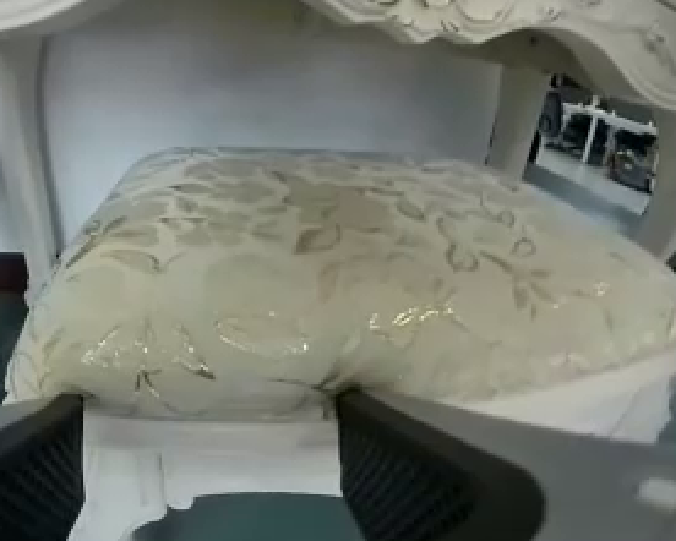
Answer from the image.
the spot at pixel (525, 67) range from camera: 0.597 m.
the spot at pixel (513, 89) distance from the spot at pixel (8, 138): 0.898 m.
the spot at pixel (344, 67) z-depth: 0.590 m.
camera-to-spot at pixel (513, 89) distance: 0.668 m.
3D distance between the spot at pixel (67, 165) and the spot at pixel (344, 67): 0.531 m.
the spot at pixel (67, 165) farther than the spot at pixel (8, 138) by: 0.131 m.
